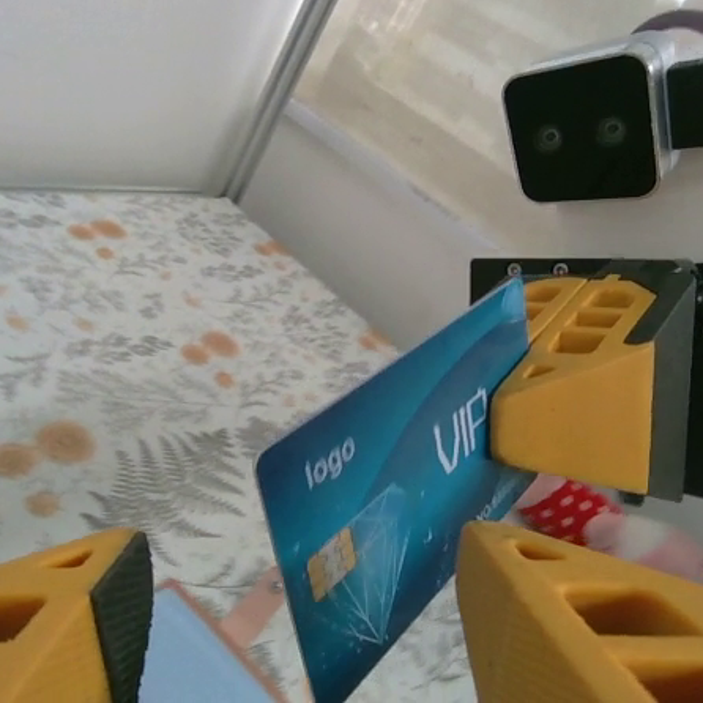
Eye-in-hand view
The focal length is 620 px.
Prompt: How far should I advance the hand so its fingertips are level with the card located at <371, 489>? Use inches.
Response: 0.6 in

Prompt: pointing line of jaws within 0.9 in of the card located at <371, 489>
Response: Yes

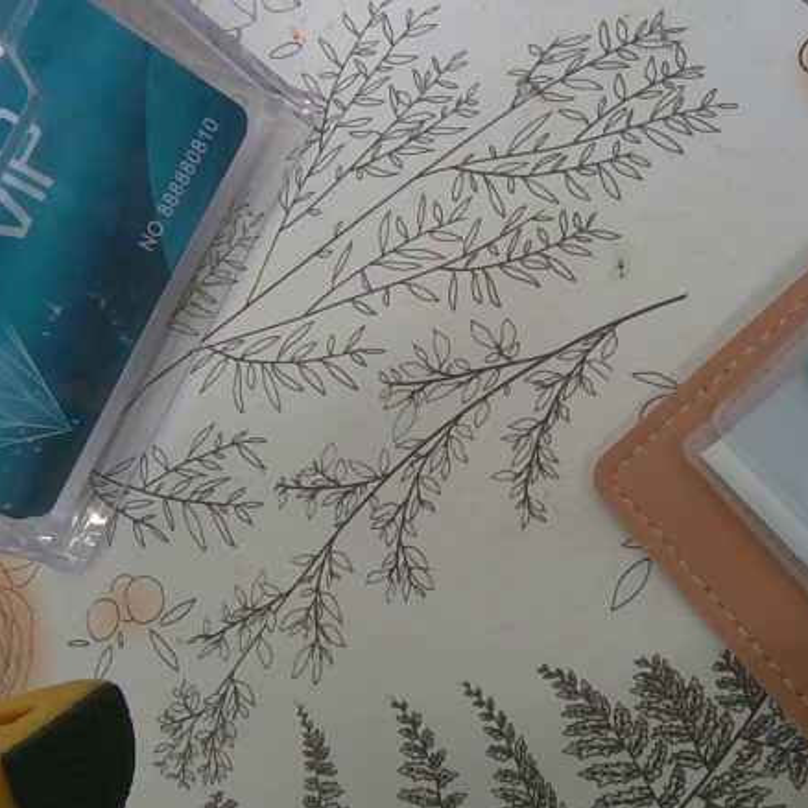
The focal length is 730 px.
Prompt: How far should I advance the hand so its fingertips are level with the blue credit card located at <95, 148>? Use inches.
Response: 2.6 in

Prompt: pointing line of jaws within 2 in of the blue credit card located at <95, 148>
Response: No

